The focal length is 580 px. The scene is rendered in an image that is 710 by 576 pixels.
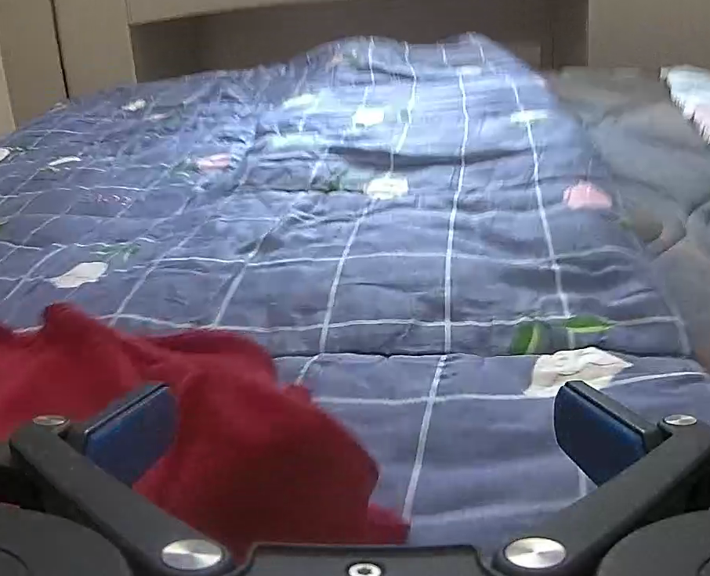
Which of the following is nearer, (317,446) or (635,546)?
(635,546)

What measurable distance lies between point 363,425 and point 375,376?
3.5 cm

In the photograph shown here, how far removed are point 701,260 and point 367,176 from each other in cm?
30.6

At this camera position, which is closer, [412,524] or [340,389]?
[412,524]

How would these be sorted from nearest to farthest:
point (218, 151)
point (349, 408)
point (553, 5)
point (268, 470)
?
point (268, 470), point (349, 408), point (218, 151), point (553, 5)

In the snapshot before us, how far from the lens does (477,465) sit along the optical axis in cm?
23.3

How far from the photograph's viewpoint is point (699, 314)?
35.7cm

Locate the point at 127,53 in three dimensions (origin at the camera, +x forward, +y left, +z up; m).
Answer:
(1.642, 0.723, 0.727)

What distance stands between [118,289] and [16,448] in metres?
0.33

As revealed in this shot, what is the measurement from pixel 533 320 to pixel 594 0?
1468mm

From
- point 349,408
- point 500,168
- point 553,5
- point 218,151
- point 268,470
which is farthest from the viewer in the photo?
point 553,5

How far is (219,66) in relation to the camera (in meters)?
1.89

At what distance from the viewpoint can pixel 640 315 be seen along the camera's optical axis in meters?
0.30

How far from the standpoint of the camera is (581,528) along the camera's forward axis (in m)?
0.06

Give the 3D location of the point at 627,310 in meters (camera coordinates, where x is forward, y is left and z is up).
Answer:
(0.310, -0.155, -0.015)

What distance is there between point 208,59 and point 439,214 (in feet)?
5.59

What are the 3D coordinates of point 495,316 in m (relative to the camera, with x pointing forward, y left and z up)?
(0.323, -0.079, -0.017)

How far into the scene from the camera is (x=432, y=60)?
951 mm

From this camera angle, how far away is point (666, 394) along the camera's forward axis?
24.0 centimetres

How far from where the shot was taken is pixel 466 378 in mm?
282

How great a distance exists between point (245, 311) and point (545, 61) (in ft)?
5.25

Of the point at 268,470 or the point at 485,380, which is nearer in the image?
the point at 268,470

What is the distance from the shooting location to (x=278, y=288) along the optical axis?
1.223 ft
